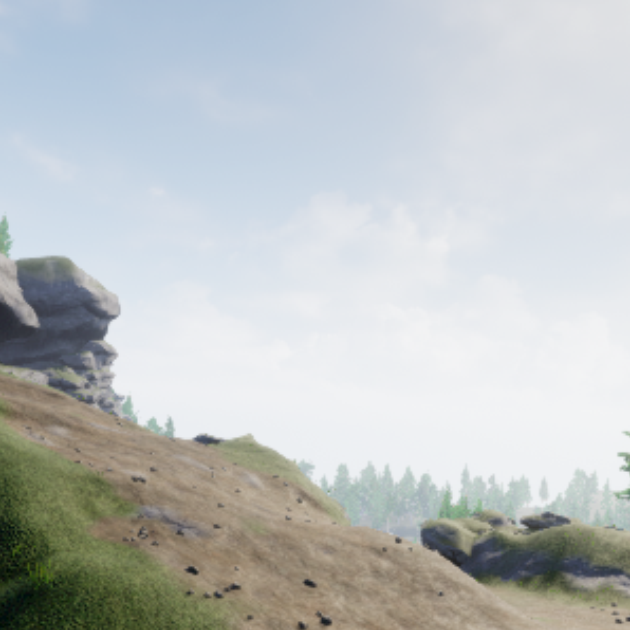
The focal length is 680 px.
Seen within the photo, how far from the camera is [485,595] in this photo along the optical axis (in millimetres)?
18898

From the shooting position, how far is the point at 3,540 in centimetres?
1651

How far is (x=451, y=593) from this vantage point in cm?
1798

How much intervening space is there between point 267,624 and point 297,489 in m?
13.7

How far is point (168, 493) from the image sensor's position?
21.4m

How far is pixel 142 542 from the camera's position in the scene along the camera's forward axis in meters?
17.2

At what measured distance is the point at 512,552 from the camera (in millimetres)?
33101

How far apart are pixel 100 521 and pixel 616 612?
61.9 feet

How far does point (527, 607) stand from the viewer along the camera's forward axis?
2482 centimetres

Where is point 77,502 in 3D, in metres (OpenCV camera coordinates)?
(-6.79, 5.49, 19.14)

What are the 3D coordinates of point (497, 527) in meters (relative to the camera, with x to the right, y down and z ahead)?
(12.69, 14.90, 44.53)

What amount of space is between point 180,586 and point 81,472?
7410 mm

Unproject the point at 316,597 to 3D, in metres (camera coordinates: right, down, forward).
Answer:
(0.03, 7.14, 16.07)

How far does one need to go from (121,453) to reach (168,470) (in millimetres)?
2485

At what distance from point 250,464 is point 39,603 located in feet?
52.6

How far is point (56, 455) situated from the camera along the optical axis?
22.2m

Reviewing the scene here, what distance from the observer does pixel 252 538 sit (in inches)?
752
